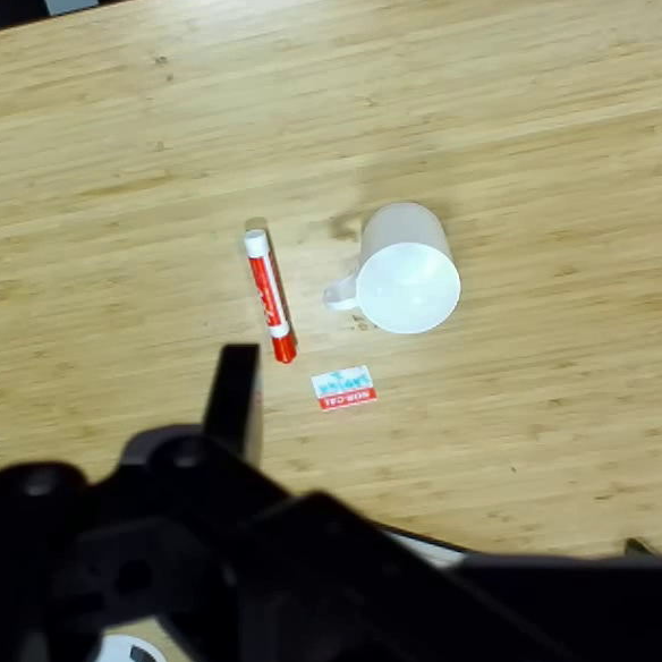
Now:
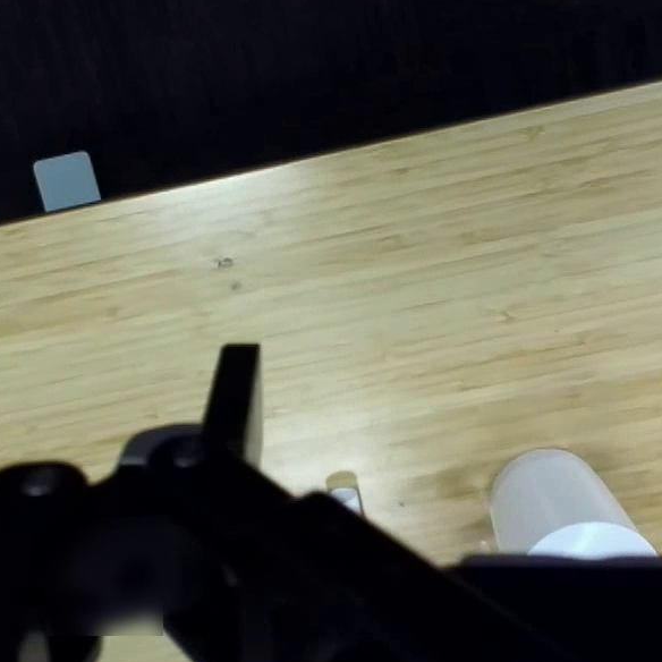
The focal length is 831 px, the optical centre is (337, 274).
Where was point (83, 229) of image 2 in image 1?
[55, 34]
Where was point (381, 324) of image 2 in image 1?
[278, 107]
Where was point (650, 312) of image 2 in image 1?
[478, 99]
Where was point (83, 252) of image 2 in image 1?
[56, 51]
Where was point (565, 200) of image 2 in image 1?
[410, 11]
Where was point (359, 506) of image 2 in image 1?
[269, 243]
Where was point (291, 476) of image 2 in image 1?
[220, 221]
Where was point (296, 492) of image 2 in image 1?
[224, 233]
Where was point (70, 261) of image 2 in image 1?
[48, 58]
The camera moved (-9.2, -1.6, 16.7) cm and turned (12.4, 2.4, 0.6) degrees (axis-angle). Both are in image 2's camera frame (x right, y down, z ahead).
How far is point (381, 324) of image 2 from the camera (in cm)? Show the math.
In image 1: (278, 107)
Lens distortion: small
With the camera's turn undone = (278, 107) rotated by (-12.4, -2.4, -0.6) degrees = (243, 290)
Disparity in x = 243 - 381 = -138 px
Pixels from centre = 243 - 337 = -94 px
Depth = (focal length × move right - pixels from centre × move ahead) / disparity = (831 × (-9.2) - (-94) × 16.7) / (-138) = (-7645.2 - (-1569.8)) / (-138) = -6075.4 / (-138) = 44.0 cm
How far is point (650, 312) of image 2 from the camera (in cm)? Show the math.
In image 1: (478, 99)
Lens distortion: small
With the camera's turn undone = (478, 99) rotated by (-12.4, -2.4, -0.6) degrees = (439, 281)
Disparity in x = 439 - 650 = -211 px
Pixels from centre = 439 - 337 = 102 px
Depth = (focal length × move right - pixels from centre × move ahead) / disparity = (831 × (-9.2) - 102 × 16.7) / (-211) = (-7645.2 - 1703.4) / (-211) = -9348.6 / (-211) = 44.3 cm
